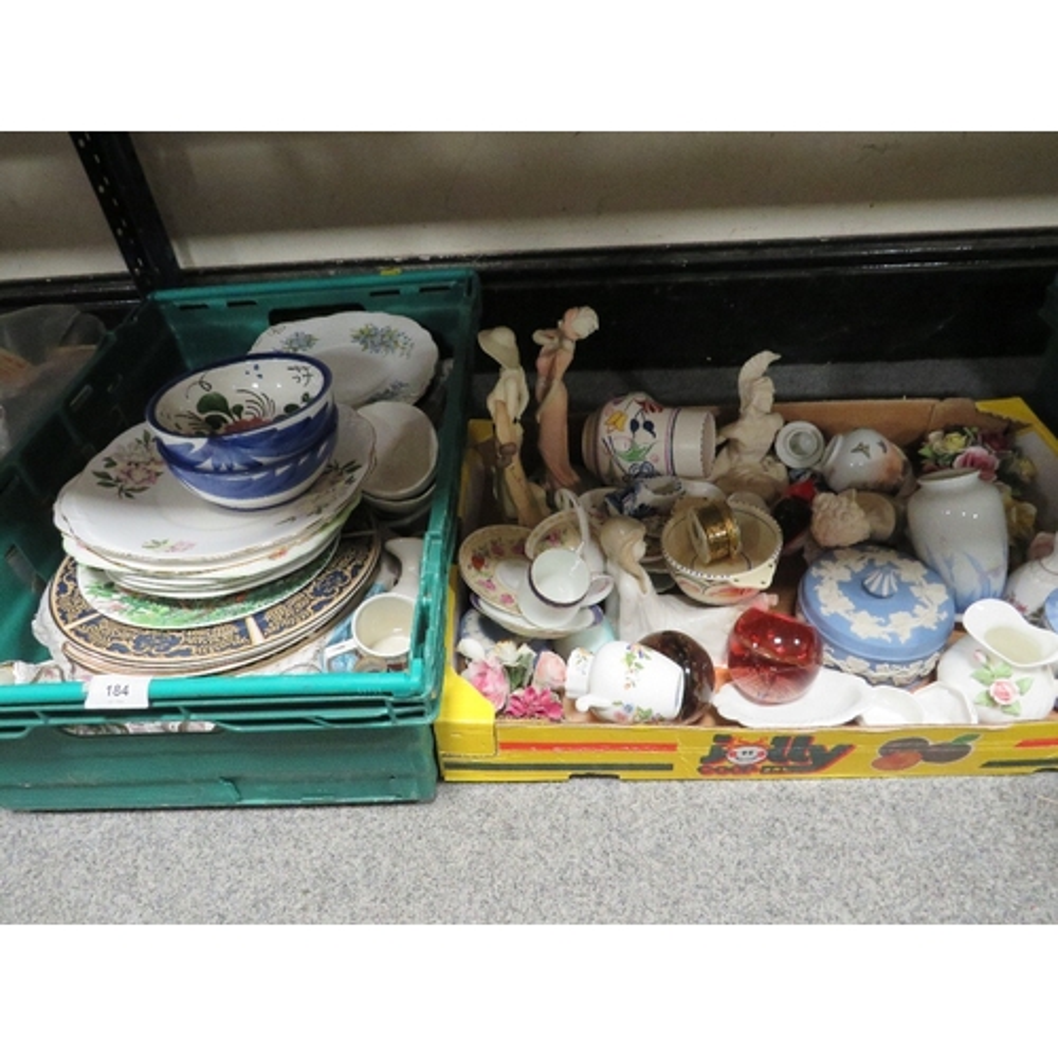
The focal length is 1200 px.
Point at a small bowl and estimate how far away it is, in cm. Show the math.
Location: (242, 413)
Opposite edges: (151, 430), (333, 394)
Size in pixels = √((333 − 151)² + (430 − 394)²) = 186 px
Actual size ≈ 16.4 cm
Depth = focal length × actual size / size in pixels = 1200 × 16.4 / 186 = 105.8 cm
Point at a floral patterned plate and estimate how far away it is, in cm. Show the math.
Location: (187, 521)
Opposite edges: (56, 521), (360, 483)
Size in pixels = √((360 − 56)² + (521 − 483)²) = 306 px
Actual size ≈ 26.4 cm
Depth = focal length × actual size / size in pixels = 1200 × 26.4 / 306 = 103.5 cm
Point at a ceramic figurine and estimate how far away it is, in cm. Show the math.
Location: (511, 426)
Opposite edges: (498, 329), (527, 527)
Size in pixels = √((527 − 498)² + (527 − 329)²) = 200 px
Actual size ≈ 18.9 cm
Depth = focal length × actual size / size in pixels = 1200 × 18.9 / 200 = 113.4 cm
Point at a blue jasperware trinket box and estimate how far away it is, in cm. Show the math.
Location: (877, 612)
Opposite edges: (807, 570), (942, 650)
Size in pixels = √((942 − 807)² + (650 − 570)²) = 157 px
Actual size ≈ 14.4 cm
Depth = focal length × actual size / size in pixels = 1200 × 14.4 / 157 = 110.1 cm
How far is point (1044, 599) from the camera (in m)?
1.106
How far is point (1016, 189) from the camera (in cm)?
151.5
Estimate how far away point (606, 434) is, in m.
1.238
